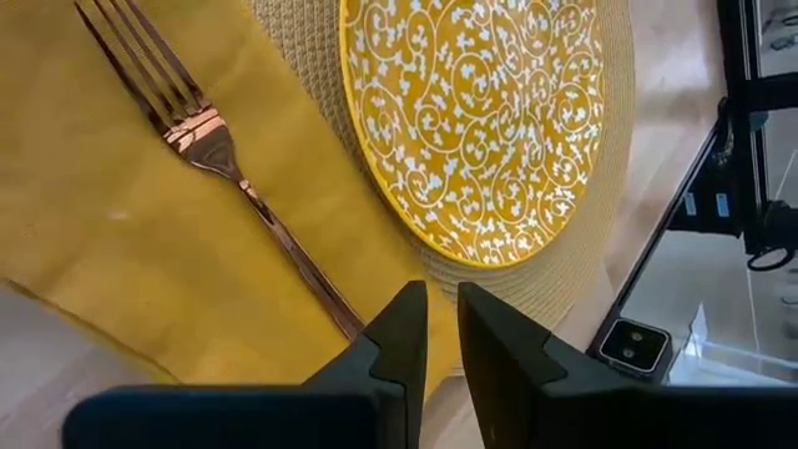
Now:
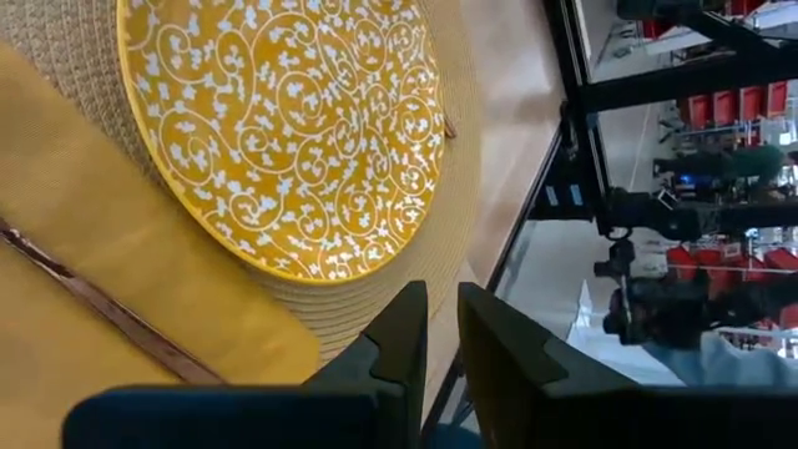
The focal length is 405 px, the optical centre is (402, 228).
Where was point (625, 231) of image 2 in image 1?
[783, 253]
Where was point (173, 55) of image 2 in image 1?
[374, 33]
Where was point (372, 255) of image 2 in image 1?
[521, 244]
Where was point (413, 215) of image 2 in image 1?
[563, 207]
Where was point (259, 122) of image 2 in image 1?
[435, 102]
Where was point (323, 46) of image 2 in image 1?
[496, 28]
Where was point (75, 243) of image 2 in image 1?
[286, 201]
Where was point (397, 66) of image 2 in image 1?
[561, 51]
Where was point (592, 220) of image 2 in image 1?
[740, 236]
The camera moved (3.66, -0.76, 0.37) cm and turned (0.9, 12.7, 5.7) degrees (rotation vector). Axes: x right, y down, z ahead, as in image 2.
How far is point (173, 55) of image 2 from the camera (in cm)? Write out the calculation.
Same point in image 1: (374, 33)
Lens distortion: small
Corrected for the turn = (374, 33) rotated by (-0.9, -12.7, -5.7) degrees = (261, 40)
Shift in x = 261 − 173 = 88 px
Pixels from centre = 261 − 402 = -141 px
Depth = (focal length × move right − pixels from centre × move ahead) / shift = (405 × 3.66 − (-141) × 0.37) / 88 = (1482.3 − (-52.17)) / 88 = 1534.47 / 88 = 17.4 cm
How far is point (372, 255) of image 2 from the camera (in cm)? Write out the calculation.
Same point in image 1: (521, 244)
Lens distortion: small
Corrected for the turn = (521, 244) rotated by (-0.9, -12.7, -5.7) degrees = (429, 243)
Shift in x = 429 − 372 = 57 px
Pixels from centre = 429 − 402 = 27 px
Depth = (focal length × move right − pixels from centre × move ahead) / shift = (405 × 3.66 − 27 × 0.37) / 57 = (1482.3 − 9.99) / 57 = 1472.31 / 57 = 25.8 cm
